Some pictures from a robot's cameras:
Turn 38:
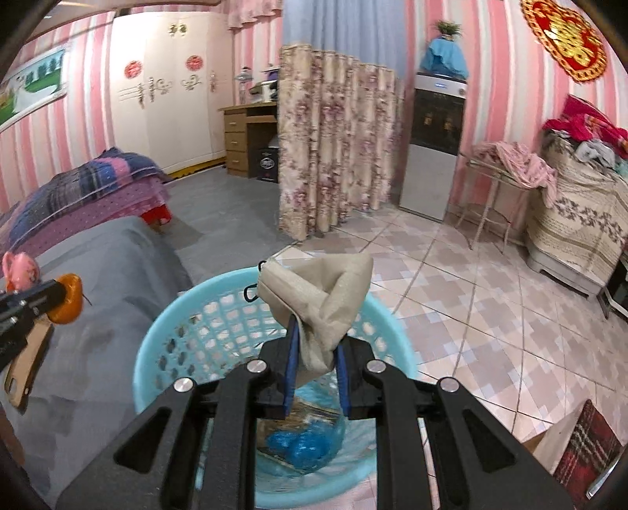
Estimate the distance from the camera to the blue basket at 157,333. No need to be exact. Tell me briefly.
Maybe 20 cm.

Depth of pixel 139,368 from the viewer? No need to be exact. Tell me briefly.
Somewhere near 16 cm.

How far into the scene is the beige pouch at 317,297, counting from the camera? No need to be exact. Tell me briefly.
Depth: 11 cm.

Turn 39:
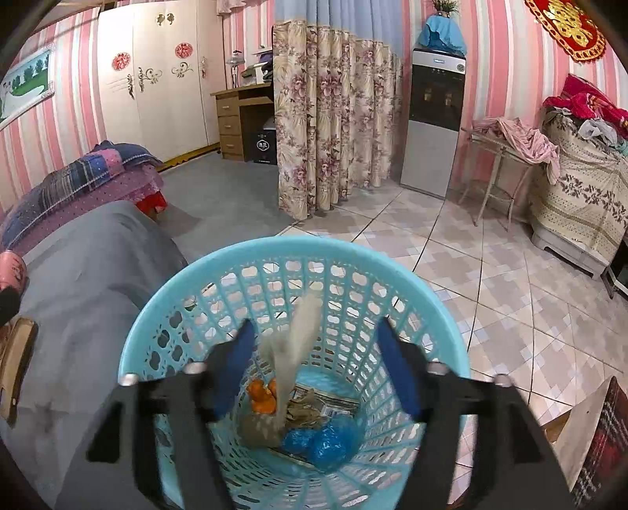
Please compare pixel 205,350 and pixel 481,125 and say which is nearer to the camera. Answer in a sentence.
Pixel 205,350 is closest.

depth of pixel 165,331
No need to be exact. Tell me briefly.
Approximately 18 cm.

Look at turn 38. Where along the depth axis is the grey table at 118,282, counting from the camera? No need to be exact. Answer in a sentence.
It's 26 cm away.

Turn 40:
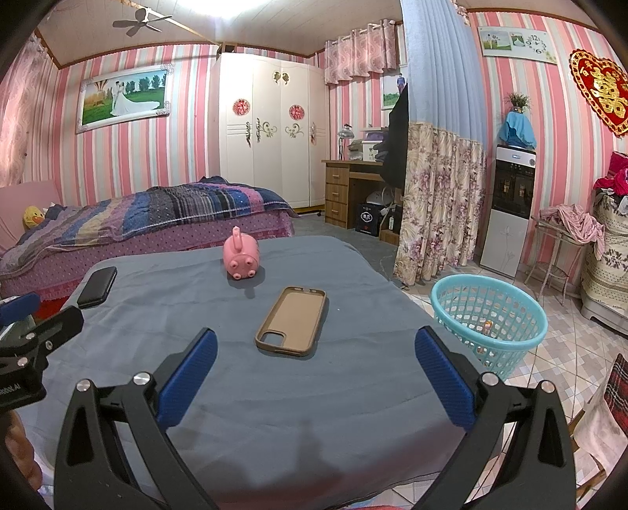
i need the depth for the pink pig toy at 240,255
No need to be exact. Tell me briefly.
About 44 cm.

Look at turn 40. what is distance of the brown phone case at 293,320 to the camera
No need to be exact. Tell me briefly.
35 cm.

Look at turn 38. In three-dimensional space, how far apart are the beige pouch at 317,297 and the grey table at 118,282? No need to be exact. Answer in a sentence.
They're about 32 cm apart.

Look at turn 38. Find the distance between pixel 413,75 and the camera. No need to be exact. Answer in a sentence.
That's 134 cm.

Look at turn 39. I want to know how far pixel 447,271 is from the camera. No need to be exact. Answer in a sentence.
It's about 93 cm away.

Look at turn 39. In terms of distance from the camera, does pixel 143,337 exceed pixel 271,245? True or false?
false

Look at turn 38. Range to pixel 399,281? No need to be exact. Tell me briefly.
About 104 cm.

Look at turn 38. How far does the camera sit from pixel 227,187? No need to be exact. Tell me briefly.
201 cm or so.

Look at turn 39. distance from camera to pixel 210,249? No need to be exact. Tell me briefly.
Approximately 107 cm.

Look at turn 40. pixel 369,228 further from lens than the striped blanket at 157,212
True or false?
true

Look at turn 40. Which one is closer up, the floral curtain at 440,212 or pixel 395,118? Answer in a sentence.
The floral curtain at 440,212 is the nearer one.

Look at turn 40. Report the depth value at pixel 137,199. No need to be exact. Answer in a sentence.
Its depth is about 163 cm.

